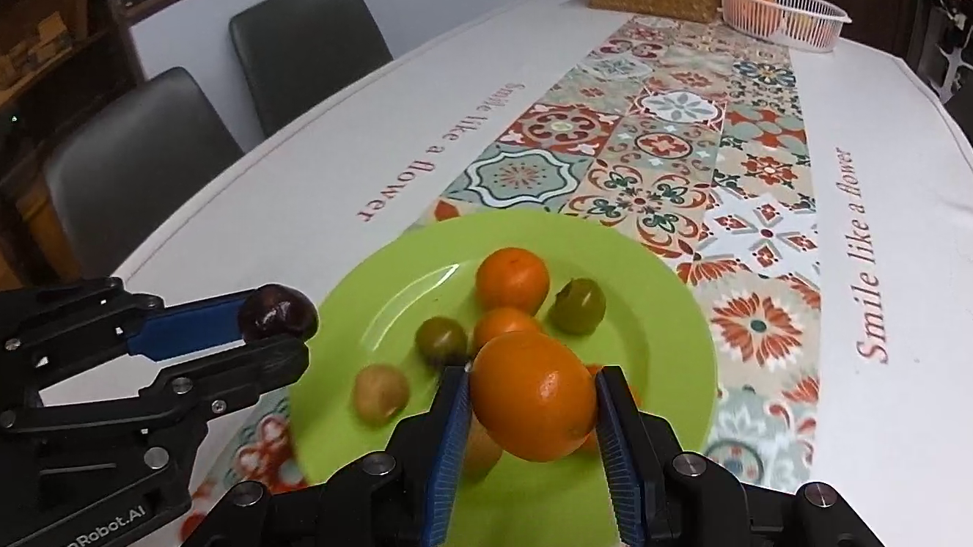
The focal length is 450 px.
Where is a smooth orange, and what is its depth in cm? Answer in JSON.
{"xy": [503, 320], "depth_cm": 21.8}
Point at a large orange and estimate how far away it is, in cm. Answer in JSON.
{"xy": [531, 388], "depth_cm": 10.9}
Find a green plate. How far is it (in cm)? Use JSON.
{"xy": [531, 518], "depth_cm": 16.4}
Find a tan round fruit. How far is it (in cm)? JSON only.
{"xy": [380, 395], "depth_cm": 19.7}
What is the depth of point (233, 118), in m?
0.823
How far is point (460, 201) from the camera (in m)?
0.349
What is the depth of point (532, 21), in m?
0.743
